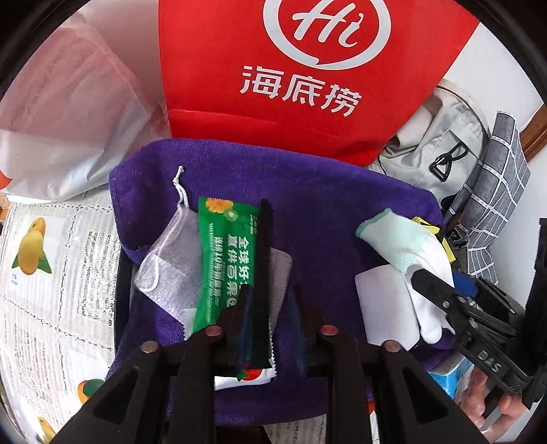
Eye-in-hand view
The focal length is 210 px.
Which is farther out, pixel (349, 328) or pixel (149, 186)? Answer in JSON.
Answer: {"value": "pixel (349, 328)"}
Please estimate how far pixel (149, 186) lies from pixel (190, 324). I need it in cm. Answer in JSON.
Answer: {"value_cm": 10.6}
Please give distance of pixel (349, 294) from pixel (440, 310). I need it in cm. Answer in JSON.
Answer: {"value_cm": 9.0}
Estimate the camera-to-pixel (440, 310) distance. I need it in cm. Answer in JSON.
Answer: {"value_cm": 12.9}
